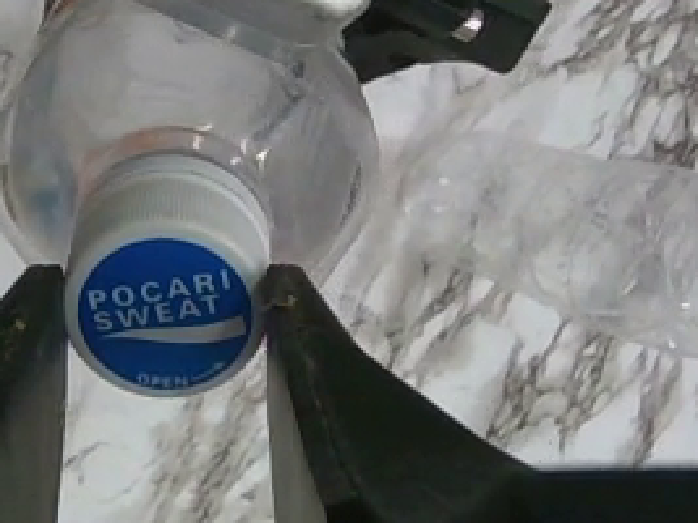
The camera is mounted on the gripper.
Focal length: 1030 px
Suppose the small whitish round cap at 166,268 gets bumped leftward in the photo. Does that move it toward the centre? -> no
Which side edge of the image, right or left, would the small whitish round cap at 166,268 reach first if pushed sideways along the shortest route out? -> left
